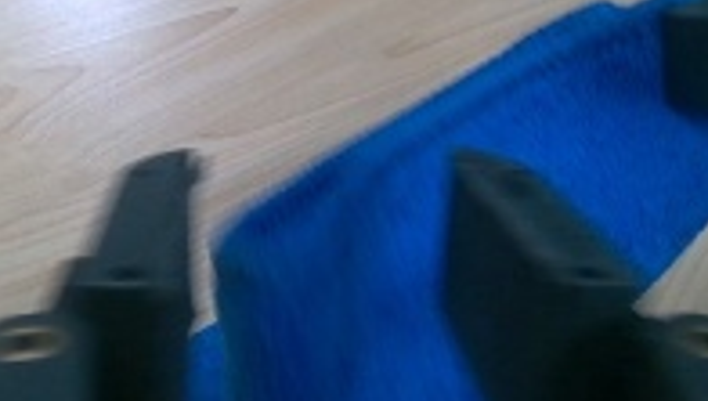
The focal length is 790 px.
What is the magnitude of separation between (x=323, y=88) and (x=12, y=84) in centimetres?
11.1

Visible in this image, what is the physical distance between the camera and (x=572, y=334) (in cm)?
7.5

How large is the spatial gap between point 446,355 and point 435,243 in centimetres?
1.9

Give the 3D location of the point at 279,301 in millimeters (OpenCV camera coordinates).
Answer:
(-9, 13, 98)

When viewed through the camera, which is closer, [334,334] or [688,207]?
[334,334]

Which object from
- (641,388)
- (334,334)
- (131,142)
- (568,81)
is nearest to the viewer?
(641,388)

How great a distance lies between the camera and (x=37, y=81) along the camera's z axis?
0.255 metres

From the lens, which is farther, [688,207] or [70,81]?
[70,81]

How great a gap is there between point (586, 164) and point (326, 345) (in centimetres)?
8.1

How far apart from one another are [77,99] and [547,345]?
21.5 centimetres

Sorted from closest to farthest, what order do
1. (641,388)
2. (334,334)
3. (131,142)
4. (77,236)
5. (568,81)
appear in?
(641,388) → (334,334) → (568,81) → (77,236) → (131,142)

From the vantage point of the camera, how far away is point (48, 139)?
0.787 feet

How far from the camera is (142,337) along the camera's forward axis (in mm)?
71

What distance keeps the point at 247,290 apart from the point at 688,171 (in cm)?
11.2

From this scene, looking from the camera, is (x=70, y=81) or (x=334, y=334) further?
(x=70, y=81)

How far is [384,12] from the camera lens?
0.334 metres

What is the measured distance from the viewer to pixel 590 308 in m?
0.074

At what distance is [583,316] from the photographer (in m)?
0.074

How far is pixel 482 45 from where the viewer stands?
0.335 meters

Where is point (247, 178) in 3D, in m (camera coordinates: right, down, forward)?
(-0.035, -0.007, 0.251)

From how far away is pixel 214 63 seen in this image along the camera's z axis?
28.4 cm

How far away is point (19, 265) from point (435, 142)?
12.8cm

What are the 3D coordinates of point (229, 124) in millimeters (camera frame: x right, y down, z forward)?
(-43, -26, 265)
